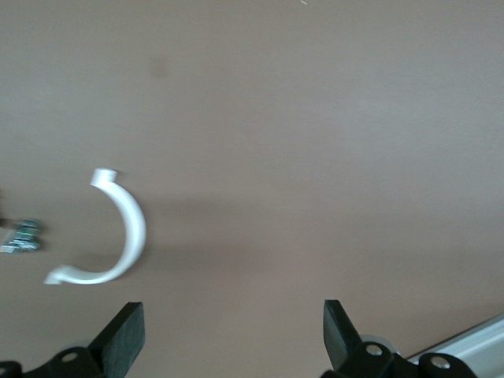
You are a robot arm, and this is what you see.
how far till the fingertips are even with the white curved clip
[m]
0.286
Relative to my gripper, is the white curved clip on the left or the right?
left
